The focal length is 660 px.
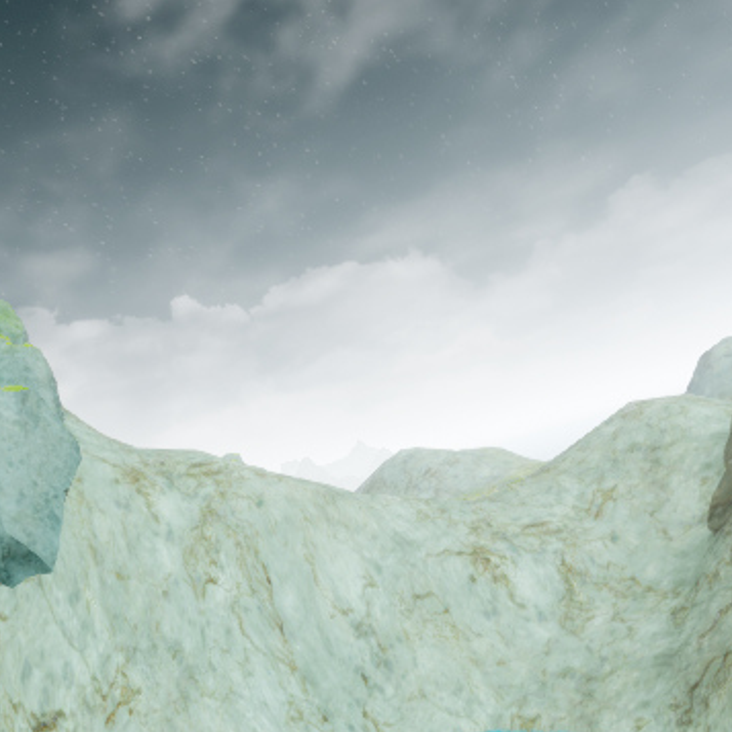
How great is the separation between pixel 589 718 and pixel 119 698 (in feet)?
42.5

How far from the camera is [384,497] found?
977 inches

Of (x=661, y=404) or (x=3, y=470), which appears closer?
(x=3, y=470)

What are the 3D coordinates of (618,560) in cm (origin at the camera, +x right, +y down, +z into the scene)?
(782, 632, 2136)

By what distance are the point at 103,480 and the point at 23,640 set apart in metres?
5.92

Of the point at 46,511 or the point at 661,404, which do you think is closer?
the point at 46,511

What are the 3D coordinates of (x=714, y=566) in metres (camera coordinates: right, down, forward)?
(9.10, 5.51, 18.31)

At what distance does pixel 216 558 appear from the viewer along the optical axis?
2031cm

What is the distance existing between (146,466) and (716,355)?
42012 millimetres

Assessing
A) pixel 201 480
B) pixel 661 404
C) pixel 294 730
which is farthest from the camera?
pixel 661 404

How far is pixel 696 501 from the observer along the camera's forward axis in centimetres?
2175

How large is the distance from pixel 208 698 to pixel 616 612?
12243mm

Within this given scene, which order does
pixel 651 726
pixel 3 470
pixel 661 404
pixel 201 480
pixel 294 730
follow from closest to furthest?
pixel 651 726 → pixel 294 730 → pixel 3 470 → pixel 201 480 → pixel 661 404

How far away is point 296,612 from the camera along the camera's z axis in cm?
2003

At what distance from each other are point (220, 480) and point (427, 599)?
325 inches

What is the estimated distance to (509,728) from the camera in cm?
1752

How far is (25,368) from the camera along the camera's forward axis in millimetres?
21739

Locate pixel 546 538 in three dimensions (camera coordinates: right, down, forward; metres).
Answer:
(5.98, 6.00, 22.67)

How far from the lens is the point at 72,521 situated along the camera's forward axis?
20.2m

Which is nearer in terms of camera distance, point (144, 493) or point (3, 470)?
point (3, 470)

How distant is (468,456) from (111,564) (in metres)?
40.4

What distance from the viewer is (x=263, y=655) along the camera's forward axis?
18.6 m

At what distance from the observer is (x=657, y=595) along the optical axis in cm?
1944
